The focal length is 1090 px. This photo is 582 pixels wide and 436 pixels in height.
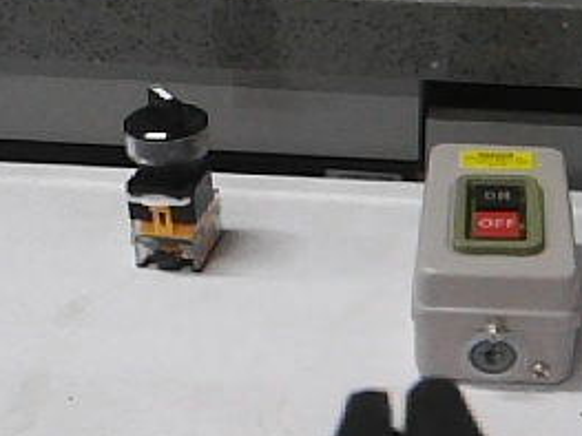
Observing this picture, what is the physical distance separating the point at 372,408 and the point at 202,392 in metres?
0.305

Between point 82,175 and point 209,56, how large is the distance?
95mm

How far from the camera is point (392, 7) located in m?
0.484

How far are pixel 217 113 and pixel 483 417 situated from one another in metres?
0.227

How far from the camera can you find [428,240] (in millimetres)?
396

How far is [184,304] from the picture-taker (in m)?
0.456

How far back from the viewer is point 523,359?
0.387 meters

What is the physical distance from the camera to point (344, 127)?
537 millimetres

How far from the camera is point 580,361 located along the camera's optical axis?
1.338 feet

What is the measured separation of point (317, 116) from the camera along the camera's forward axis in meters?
0.536

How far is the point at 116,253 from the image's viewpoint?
19.33 inches

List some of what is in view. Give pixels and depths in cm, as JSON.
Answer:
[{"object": "grey switch box", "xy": [501, 266], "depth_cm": 37.7}]

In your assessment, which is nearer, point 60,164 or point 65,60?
point 65,60

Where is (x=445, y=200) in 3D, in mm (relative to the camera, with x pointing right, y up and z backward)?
(60, 7, -419)

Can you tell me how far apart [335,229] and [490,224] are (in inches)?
4.72

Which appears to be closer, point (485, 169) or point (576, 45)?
point (485, 169)

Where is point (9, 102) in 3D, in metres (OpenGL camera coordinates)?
(-0.140, 0.058, -0.563)

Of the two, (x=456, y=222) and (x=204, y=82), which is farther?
(x=204, y=82)
